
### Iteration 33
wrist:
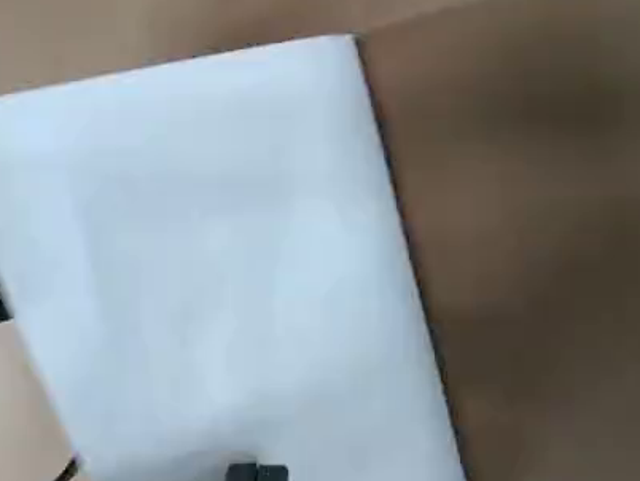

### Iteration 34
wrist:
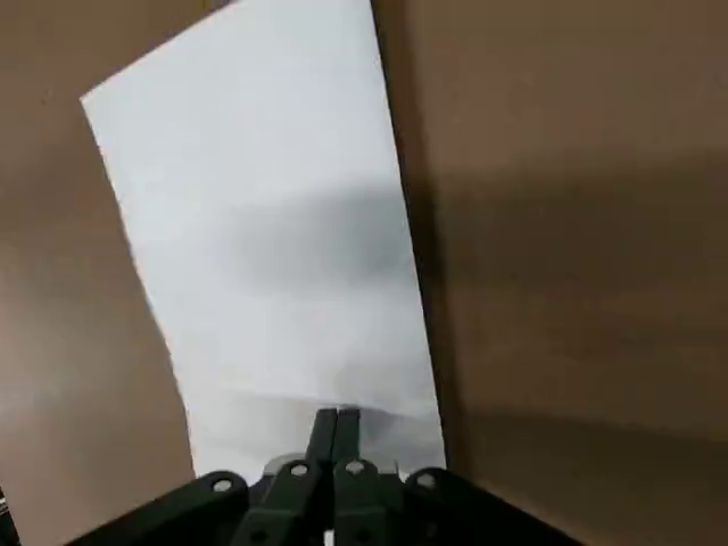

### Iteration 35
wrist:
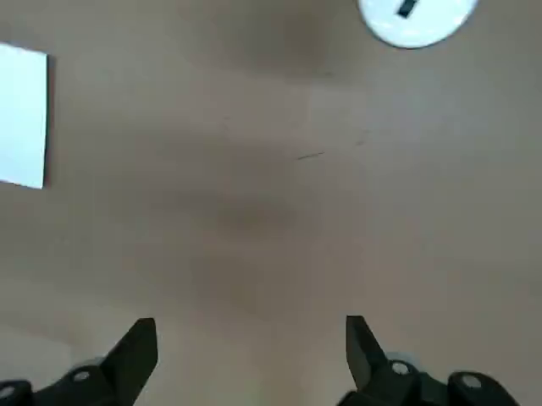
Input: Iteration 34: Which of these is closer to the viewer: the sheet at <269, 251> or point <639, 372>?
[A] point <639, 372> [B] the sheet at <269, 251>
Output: [A]
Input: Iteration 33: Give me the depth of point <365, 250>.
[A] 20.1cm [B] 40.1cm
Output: [A]
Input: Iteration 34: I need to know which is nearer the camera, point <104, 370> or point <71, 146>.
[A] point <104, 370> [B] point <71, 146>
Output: [B]
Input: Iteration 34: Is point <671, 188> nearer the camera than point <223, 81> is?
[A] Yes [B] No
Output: [A]
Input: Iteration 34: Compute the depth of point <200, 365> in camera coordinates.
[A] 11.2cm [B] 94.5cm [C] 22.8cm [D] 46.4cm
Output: [C]
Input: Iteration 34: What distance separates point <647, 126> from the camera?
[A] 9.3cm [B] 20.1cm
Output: [A]
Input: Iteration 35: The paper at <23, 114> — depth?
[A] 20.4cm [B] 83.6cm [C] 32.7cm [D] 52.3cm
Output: [D]
